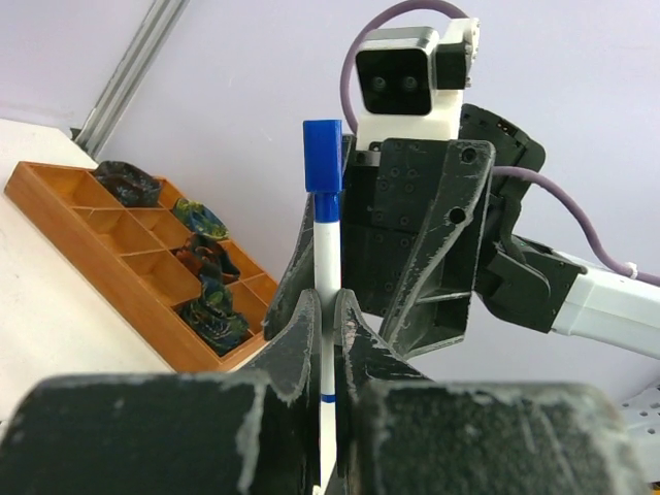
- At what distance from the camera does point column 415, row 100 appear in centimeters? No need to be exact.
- In camera coordinates, point column 415, row 100 has a depth of 22cm.
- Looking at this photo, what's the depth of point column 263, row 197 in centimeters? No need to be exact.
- The range from the camera to point column 263, row 197 is 71cm.
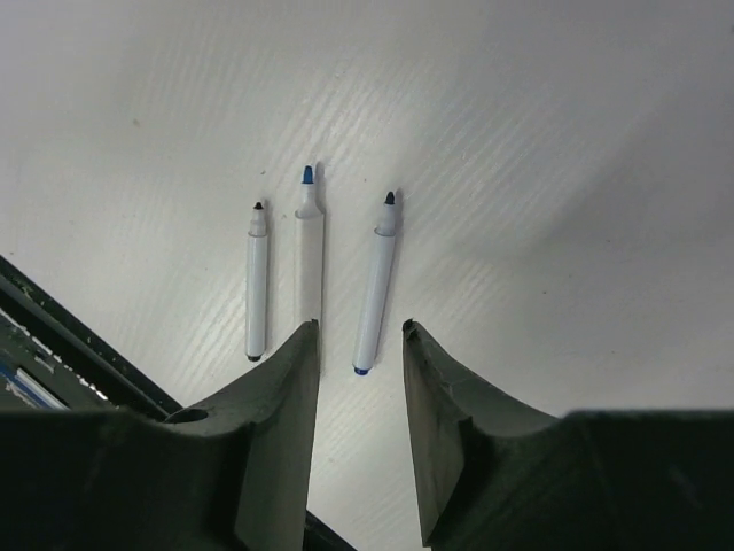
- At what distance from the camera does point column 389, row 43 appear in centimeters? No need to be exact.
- In camera coordinates, point column 389, row 43 has a depth of 15cm.
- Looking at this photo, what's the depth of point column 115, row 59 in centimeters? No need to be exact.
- The range from the camera to point column 115, row 59 is 20cm.
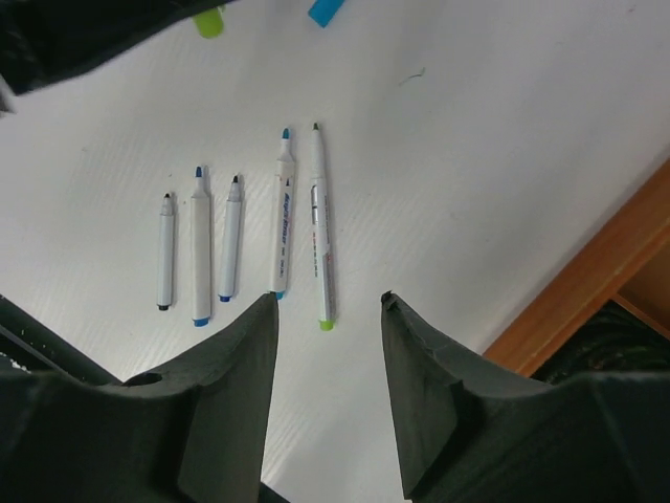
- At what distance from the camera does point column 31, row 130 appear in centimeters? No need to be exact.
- In camera coordinates, point column 31, row 130 has a depth of 29cm.
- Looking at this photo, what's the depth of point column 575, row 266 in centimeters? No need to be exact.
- The range from the camera to point column 575, row 266 is 23cm.
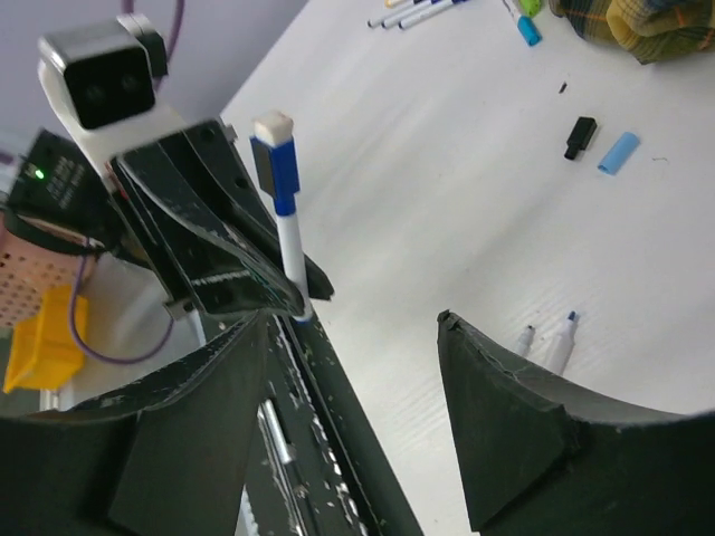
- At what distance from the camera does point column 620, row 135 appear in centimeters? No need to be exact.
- In camera coordinates, point column 620, row 135 has a depth of 33cm.
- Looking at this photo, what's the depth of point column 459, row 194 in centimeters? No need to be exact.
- The range from the camera to point column 459, row 194 is 40cm.
